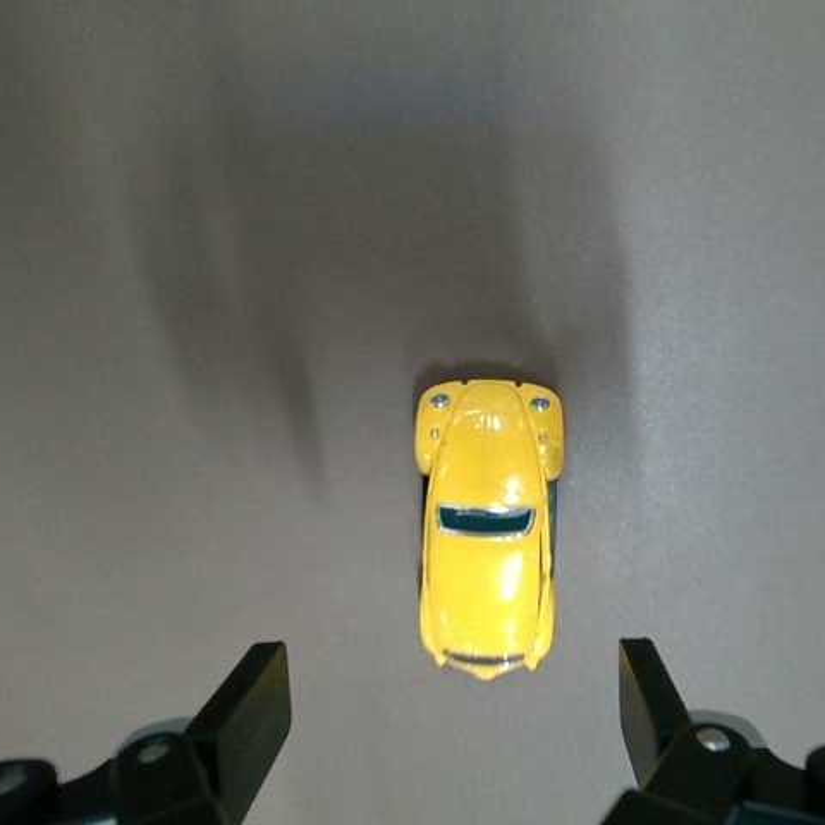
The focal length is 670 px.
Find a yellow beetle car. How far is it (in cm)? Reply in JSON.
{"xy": [488, 437], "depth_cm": 19.3}
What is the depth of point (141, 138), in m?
0.199
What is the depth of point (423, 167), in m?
0.198
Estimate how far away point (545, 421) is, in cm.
19.9
